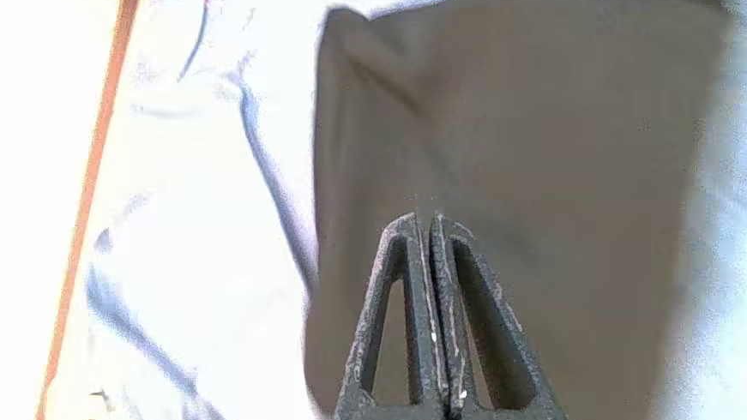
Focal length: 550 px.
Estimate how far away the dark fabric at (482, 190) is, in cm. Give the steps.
Physical size ≈ 26.8 cm
Endpoints: (314, 158), (679, 229)
Apparent size = √((679 - 314)² + (229 - 158)²) = 372 px
Distance from the camera = focal length × physical size / apparent size = 550 × 26.8 / 372 = 39.6 cm
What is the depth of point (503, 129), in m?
0.387
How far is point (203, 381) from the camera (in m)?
0.520
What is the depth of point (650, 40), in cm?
35.9
